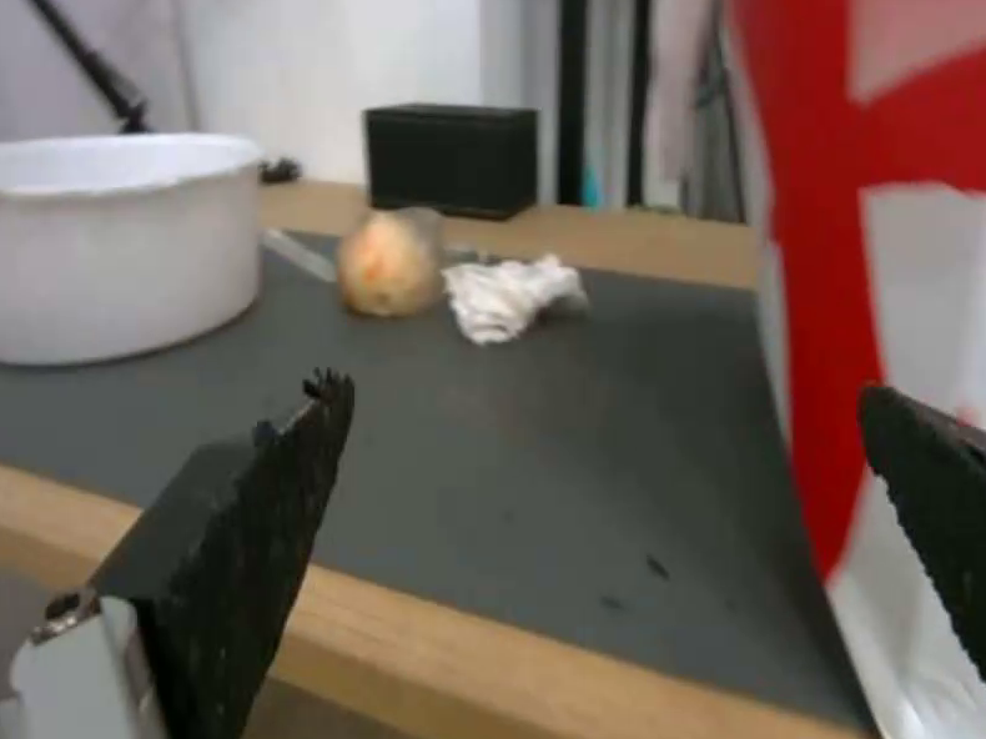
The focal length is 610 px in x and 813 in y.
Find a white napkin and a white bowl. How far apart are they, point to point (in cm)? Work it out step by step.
White napkin: pixel (496, 301), depth ≈ 45.1 cm
White bowl: pixel (105, 249), depth ≈ 37.7 cm
Gap in the image plane ≈ 23.8 cm
Depth gap = 45.1 - 37.7 = 7.4 cm
Straight-line distance = sqrt(gap in the image plane^2 + depth gap^2) = sqrt(23.8^2 + 7.4^2) = 24.9 cm
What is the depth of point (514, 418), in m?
0.363
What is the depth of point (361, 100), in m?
0.917
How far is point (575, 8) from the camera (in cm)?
89.9
